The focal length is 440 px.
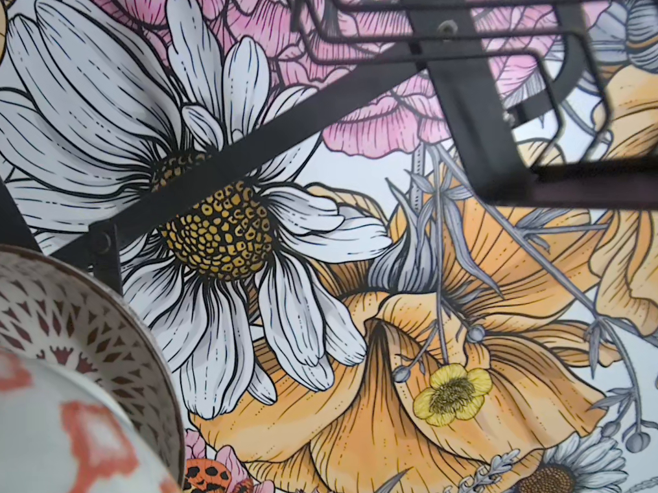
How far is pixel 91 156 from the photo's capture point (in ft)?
0.972

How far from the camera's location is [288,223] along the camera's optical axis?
13.48 inches

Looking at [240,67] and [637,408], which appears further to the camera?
[637,408]

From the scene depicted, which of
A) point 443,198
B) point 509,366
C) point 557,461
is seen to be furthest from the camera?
point 557,461

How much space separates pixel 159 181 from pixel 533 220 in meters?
0.280

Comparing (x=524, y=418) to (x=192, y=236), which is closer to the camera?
(x=192, y=236)

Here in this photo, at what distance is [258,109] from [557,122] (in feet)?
0.670

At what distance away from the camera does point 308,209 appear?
344 millimetres

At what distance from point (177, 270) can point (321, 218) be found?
0.116 metres

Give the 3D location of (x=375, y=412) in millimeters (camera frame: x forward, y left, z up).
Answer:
(400, -39, -140)

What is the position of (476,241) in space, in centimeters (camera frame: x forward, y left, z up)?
(38.1, -10.4, -0.1)

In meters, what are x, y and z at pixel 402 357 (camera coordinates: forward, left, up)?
(0.392, -0.058, -0.091)

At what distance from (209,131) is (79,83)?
0.311 ft

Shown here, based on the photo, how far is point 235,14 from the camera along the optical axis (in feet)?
0.994

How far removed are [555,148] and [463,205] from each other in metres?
0.066

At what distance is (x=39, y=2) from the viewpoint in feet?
0.885

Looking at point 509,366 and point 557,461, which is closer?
point 509,366

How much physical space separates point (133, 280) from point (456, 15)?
10.16 inches

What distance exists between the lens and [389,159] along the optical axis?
1.149 feet

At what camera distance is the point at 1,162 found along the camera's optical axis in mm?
281

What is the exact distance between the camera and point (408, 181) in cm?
35.7

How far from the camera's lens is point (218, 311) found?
34.4 cm

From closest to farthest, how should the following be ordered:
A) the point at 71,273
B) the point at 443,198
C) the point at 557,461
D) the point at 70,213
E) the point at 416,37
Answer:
the point at 71,273 → the point at 416,37 → the point at 70,213 → the point at 443,198 → the point at 557,461
